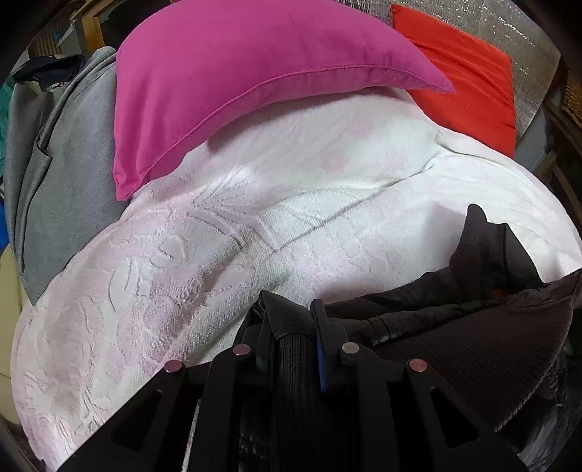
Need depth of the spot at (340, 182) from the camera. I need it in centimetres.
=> Roughly 23.5 cm from the viewpoint.
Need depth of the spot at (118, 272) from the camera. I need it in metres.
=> It's about 0.177 m away.
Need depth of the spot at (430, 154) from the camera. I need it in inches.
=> That's 10.0 in.
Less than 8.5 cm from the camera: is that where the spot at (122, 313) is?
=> nope
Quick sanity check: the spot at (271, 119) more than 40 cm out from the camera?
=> nope
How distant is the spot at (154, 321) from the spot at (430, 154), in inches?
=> The distance is about 15.0 in.
